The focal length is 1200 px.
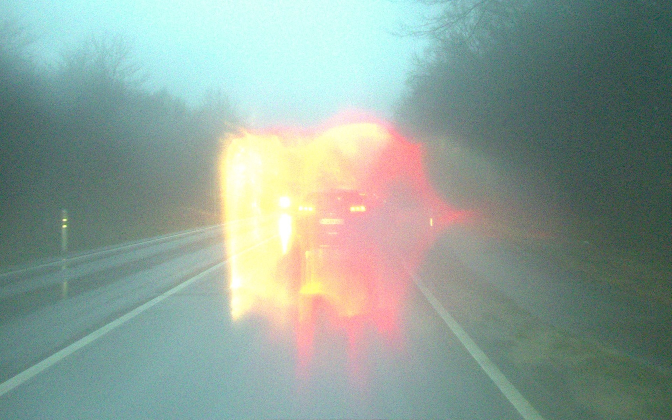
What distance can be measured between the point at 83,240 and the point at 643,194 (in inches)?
729

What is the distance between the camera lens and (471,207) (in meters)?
29.6

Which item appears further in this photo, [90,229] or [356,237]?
[90,229]

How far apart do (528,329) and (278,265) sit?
1161 cm

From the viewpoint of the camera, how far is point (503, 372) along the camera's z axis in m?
9.98

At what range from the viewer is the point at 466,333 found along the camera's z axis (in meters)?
12.9

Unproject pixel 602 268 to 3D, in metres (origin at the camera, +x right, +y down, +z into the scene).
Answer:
(4.82, 1.11, 21.49)

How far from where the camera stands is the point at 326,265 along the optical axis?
24759 millimetres

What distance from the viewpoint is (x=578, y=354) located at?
11327 millimetres

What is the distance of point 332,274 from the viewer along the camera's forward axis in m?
24.8

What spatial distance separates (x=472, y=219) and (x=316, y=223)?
20.1 feet

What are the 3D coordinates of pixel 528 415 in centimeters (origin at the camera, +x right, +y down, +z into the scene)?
(135, 145, 834)

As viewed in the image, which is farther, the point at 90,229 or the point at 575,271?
the point at 90,229

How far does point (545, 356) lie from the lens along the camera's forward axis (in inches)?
452

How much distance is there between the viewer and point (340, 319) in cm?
2457

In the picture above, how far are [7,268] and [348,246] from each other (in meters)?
6.93

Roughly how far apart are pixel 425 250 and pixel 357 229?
208 inches

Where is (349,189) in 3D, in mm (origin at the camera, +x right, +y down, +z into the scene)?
(320, -329, 24764)

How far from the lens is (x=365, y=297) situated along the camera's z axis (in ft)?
80.8

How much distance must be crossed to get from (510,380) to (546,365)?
147cm

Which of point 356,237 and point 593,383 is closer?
point 593,383

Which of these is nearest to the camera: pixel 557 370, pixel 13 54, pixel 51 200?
pixel 557 370

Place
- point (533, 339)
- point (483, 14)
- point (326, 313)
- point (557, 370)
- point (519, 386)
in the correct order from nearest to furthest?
point (519, 386)
point (557, 370)
point (533, 339)
point (326, 313)
point (483, 14)
